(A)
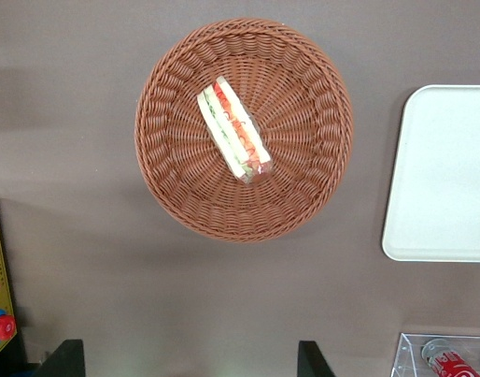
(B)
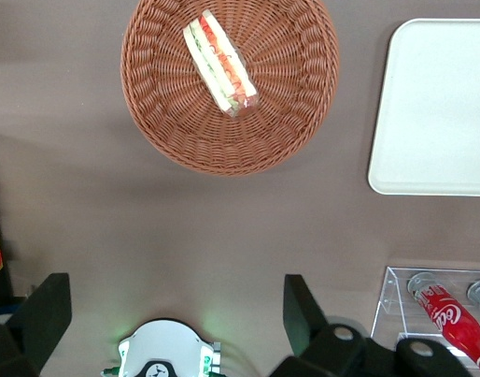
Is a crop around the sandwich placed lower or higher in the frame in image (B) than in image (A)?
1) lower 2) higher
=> 2) higher
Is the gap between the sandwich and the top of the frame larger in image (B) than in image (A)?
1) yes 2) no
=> 2) no
